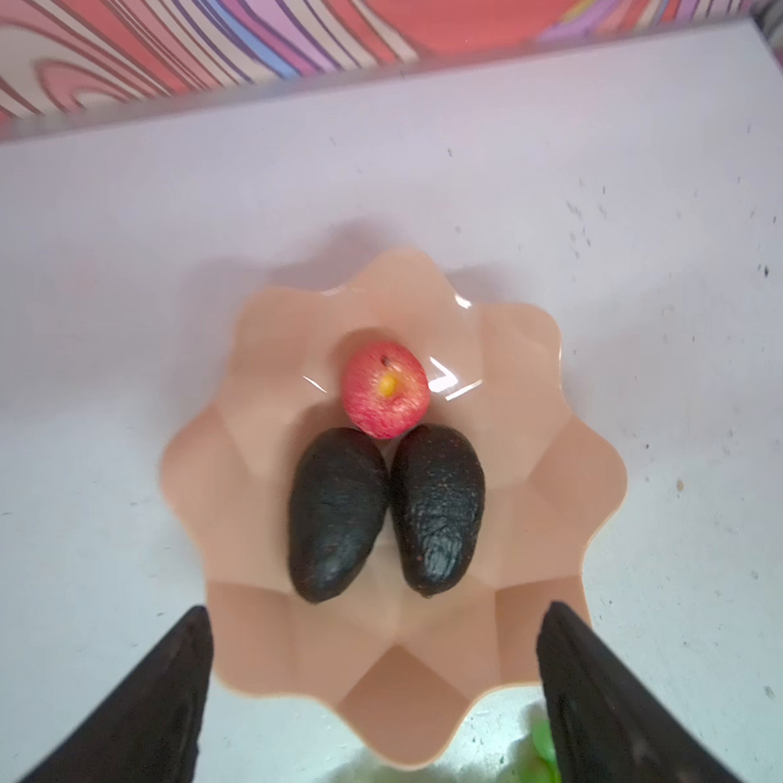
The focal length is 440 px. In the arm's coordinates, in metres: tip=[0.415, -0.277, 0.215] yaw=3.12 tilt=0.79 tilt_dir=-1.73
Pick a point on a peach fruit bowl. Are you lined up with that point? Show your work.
Peach fruit bowl: pixel (589, 475)
Going straight down, the gripper lands at: (328, 576)
Gap right in the image ≈ 0.164 m
Gap up in the image ≈ 0.053 m
Image right, in the arm's axes = (cos(yaw), sin(yaw)) = (cos(3.12), sin(3.12)) = (-1.000, 0.022)
Image up, in the arm's axes = (-sin(yaw), cos(yaw)) = (-0.022, -1.000)
Move = gap right × image right + gap up × image up = 0.164 × (-1.000, 0.022) + 0.053 × (-0.022, -1.000) = (-0.165, -0.049) m
Goal = tip + move = (0.415, -0.277) + (-0.165, -0.049) = (0.250, -0.326) m
Length of the move = √((-0.165)² + (-0.049)²) = 0.172 m
Lined up (within 0.02 m)? 0.172 ≥ 0.02, so no
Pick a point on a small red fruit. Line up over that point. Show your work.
Small red fruit: pixel (385, 390)
Going straight down, the gripper lands at: (328, 576)
Gap right in the image ≈ 0.032 m
Gap up in the image ≈ 0.100 m
Image right, in the arm's axes = (cos(yaw), sin(yaw)) = (cos(3.12), sin(3.12)) = (-1.000, 0.022)
Image up, in the arm's axes = (-sin(yaw), cos(yaw)) = (-0.022, -1.000)
Move = gap right × image right + gap up × image up = 0.032 × (-1.000, 0.022) + 0.100 × (-0.022, -1.000) = (-0.034, -0.099) m
Goal = tip + move = (0.415, -0.277) + (-0.034, -0.099) = (0.381, -0.376) m
Length of the move = √((-0.034)² + (-0.099)²) = 0.105 m
Lined up already (within 0.02 m)? 0.105 ≥ 0.02, so no
